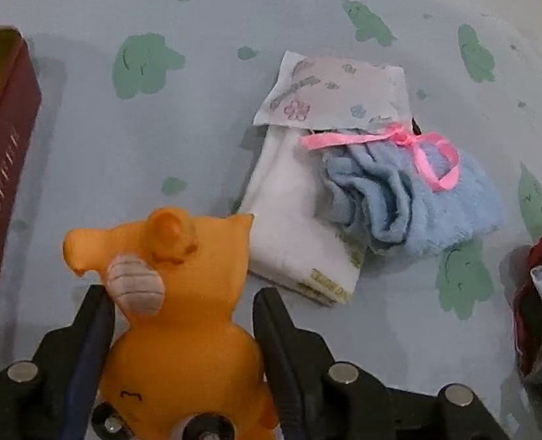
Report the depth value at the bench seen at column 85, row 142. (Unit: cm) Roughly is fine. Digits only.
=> 18
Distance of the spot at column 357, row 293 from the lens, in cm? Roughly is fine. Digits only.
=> 19
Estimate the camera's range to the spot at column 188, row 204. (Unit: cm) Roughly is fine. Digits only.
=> 19
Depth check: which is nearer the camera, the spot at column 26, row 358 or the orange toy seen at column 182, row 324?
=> orange toy seen at column 182, row 324
